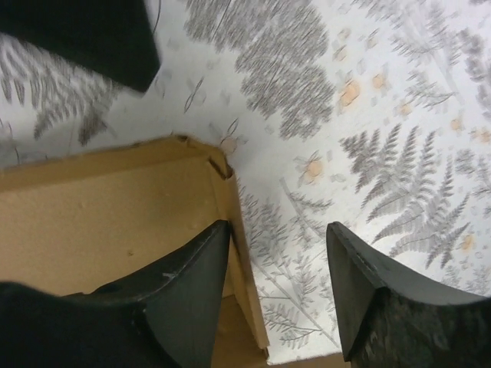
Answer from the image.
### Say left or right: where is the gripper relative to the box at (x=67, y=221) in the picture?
right

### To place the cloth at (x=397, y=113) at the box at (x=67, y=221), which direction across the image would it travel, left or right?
left

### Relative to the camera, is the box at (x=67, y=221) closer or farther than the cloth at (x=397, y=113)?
closer

